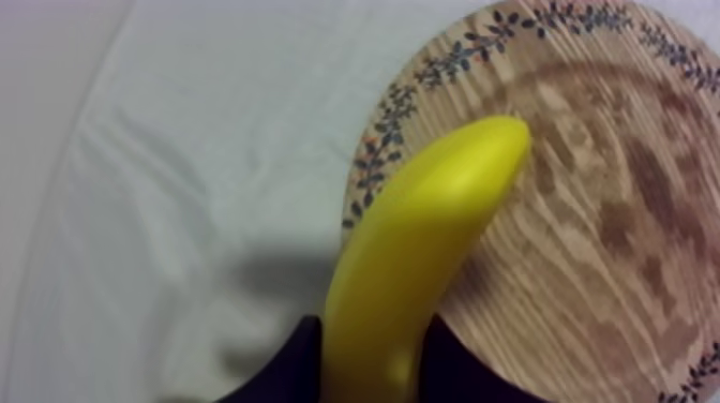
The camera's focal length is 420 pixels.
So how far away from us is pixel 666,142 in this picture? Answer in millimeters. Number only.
224
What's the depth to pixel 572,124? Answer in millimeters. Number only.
243
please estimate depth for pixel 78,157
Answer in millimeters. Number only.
330
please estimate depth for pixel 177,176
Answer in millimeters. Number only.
330
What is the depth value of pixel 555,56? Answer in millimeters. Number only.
242
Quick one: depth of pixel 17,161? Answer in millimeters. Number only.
274
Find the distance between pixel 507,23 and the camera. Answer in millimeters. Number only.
247
